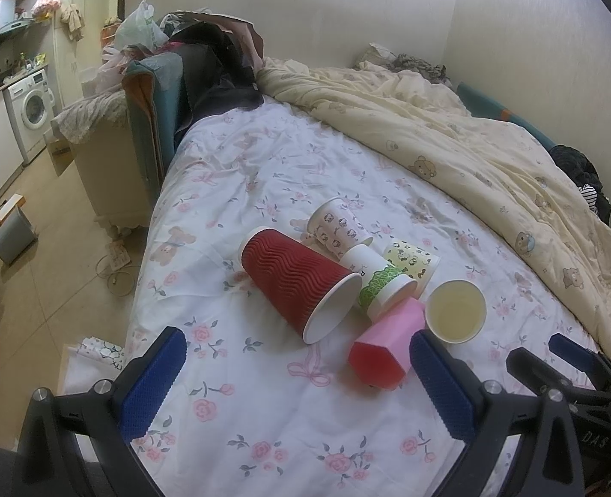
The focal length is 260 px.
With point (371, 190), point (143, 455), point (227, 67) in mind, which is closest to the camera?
point (143, 455)

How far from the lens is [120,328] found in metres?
0.69

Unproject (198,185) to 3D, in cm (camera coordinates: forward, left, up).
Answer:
(40.3, 17.5, 10.4)

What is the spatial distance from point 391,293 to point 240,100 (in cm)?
77.8

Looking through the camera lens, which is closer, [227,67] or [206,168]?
[206,168]

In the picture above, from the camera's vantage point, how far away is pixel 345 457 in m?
0.19

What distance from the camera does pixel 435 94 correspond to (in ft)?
3.36

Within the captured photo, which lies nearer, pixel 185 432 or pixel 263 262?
pixel 185 432

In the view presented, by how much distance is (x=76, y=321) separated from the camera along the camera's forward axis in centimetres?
65.0

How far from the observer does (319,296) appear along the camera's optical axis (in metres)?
0.23

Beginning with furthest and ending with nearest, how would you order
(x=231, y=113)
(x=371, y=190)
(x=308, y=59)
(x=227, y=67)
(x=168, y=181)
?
1. (x=308, y=59)
2. (x=227, y=67)
3. (x=231, y=113)
4. (x=371, y=190)
5. (x=168, y=181)

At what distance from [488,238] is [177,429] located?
23.18 inches

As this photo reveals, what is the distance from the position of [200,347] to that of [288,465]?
14.2 centimetres

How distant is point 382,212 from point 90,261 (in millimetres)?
1077

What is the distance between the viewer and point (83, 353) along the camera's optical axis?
44.3 centimetres

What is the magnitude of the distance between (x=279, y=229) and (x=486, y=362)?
362 millimetres

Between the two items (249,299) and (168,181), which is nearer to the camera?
(249,299)

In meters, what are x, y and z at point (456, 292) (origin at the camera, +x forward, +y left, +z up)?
(0.255, -0.168, -0.048)

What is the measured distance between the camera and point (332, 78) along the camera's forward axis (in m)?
1.06

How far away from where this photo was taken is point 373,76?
107.2 cm

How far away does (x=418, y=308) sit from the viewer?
0.27 m

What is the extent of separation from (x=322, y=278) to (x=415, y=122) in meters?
0.58

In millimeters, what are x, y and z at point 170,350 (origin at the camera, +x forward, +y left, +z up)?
(92, 55, -41)
